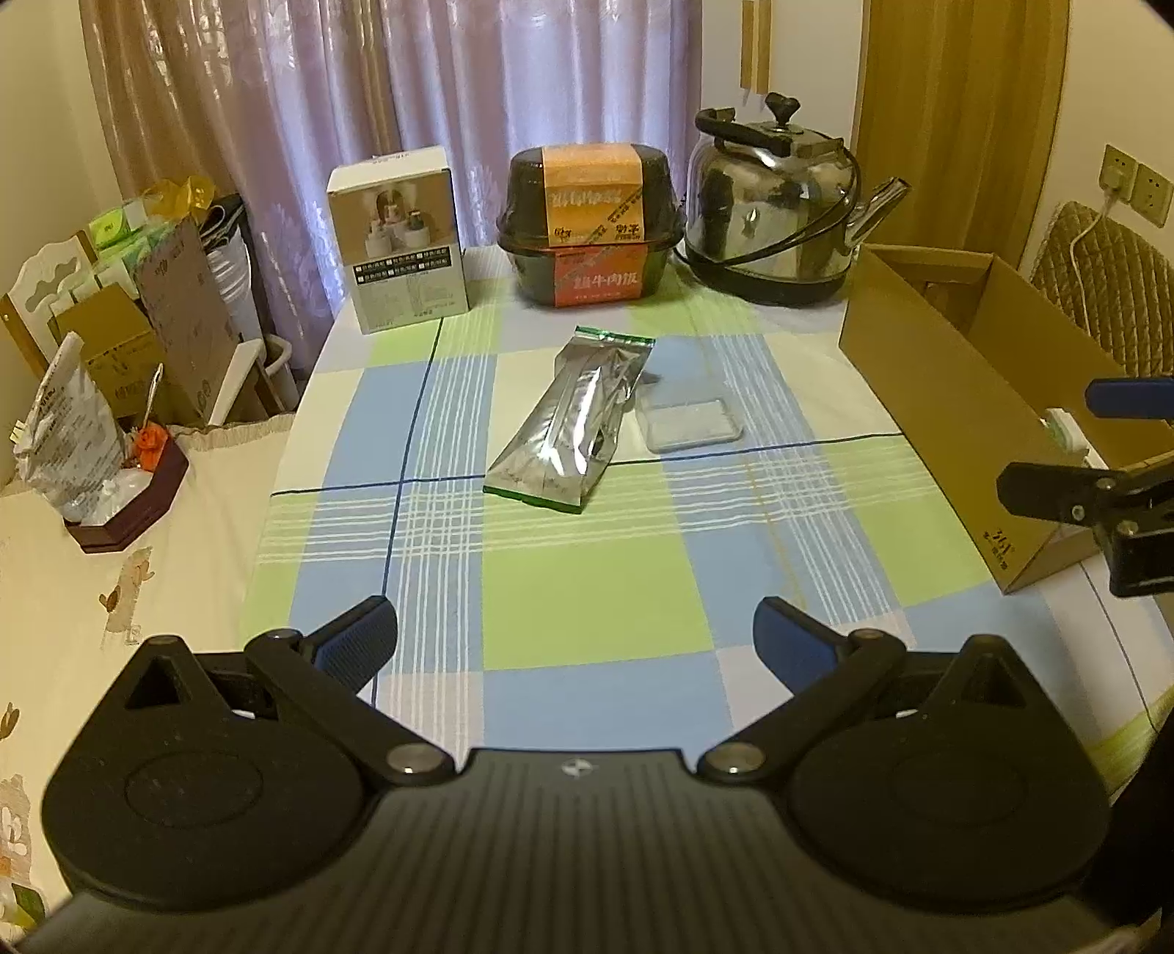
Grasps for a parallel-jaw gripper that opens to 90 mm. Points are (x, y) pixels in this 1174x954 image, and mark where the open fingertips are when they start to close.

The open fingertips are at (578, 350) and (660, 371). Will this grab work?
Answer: No

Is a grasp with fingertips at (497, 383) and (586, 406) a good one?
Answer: No

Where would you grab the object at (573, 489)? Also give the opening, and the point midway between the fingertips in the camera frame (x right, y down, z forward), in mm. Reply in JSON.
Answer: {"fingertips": [[539, 387], [640, 404]], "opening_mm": 90, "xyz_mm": [10, -64, 465]}

